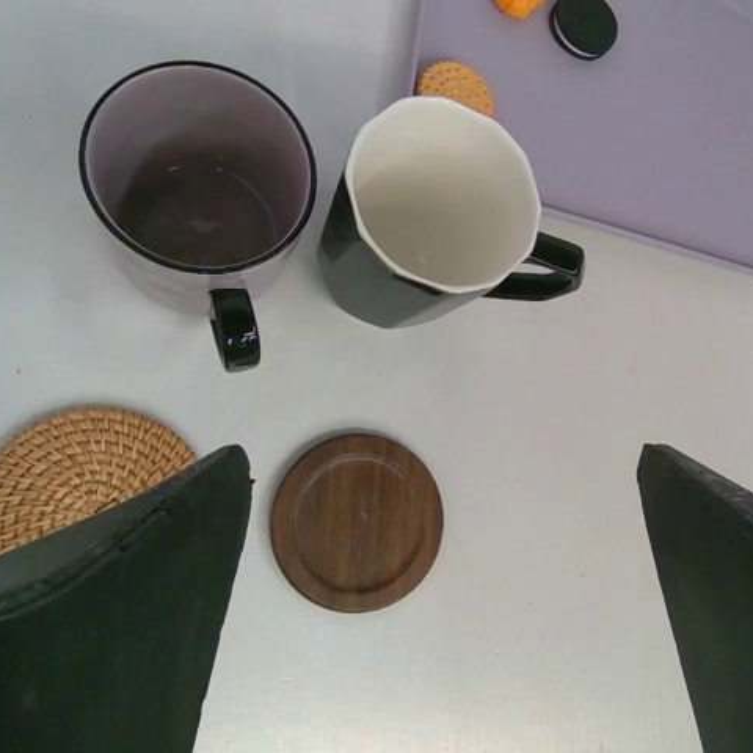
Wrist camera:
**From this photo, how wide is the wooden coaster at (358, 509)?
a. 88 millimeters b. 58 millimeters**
a. 88 millimeters

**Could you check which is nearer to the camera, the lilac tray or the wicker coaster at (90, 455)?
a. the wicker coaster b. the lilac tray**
a. the wicker coaster

